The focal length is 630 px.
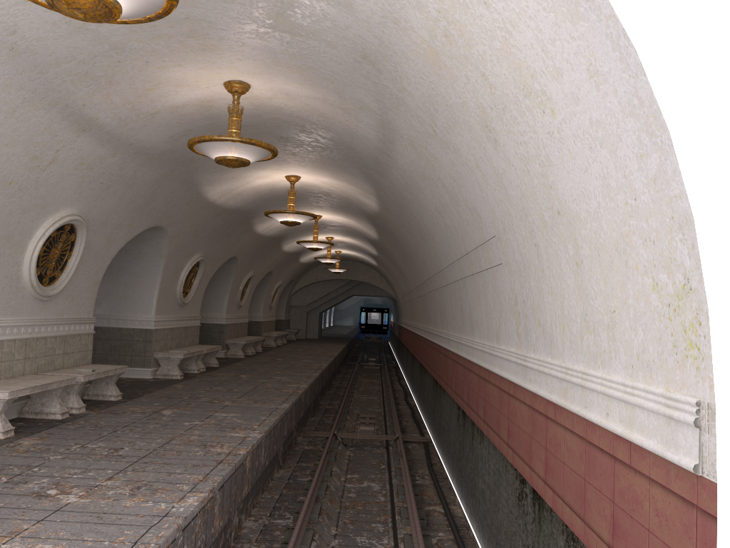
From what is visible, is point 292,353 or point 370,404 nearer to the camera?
point 370,404

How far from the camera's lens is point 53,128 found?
669 cm

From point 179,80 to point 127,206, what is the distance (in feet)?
10.7

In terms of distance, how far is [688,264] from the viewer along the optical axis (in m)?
2.27

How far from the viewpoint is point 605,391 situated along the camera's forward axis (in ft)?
10.2

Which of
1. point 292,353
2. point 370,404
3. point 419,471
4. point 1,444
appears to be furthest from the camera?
point 292,353

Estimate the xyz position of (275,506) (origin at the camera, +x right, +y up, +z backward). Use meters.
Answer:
(-1.14, -2.96, -8.03)

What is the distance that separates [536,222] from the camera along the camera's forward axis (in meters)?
4.09

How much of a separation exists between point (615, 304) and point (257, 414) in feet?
21.8

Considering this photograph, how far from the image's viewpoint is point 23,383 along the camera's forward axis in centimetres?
724

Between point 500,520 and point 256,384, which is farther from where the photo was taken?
point 256,384

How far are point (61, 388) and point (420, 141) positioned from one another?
5.38 m

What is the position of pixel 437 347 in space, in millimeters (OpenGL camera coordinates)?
(1356, -1369, -11844)

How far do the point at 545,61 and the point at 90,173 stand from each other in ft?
21.8

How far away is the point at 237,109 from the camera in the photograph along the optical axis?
712 centimetres

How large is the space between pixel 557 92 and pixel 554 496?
98.2 inches

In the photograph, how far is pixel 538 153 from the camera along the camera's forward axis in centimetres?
360

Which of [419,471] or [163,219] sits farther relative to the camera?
[163,219]

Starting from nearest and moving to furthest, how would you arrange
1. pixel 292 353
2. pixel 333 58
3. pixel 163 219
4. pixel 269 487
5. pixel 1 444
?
pixel 333 58
pixel 1 444
pixel 269 487
pixel 163 219
pixel 292 353

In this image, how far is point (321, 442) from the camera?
1213cm

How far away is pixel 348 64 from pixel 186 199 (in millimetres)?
6283

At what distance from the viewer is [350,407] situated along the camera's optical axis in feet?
55.0

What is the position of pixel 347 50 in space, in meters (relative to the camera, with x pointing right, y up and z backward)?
(-0.15, 1.89, -5.36)
